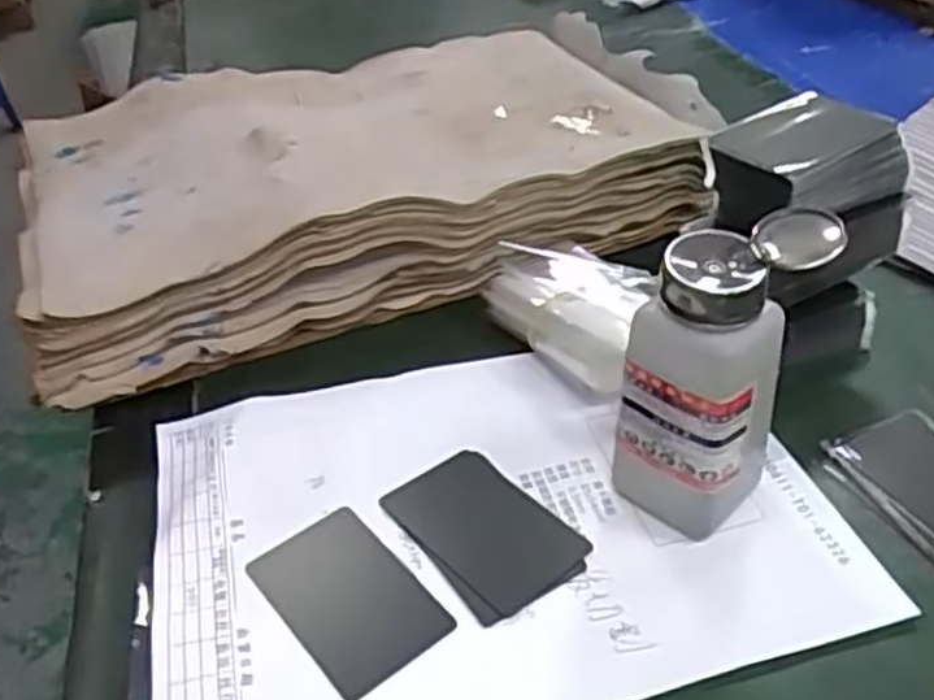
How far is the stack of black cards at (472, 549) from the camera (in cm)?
41.3
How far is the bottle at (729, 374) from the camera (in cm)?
38.6
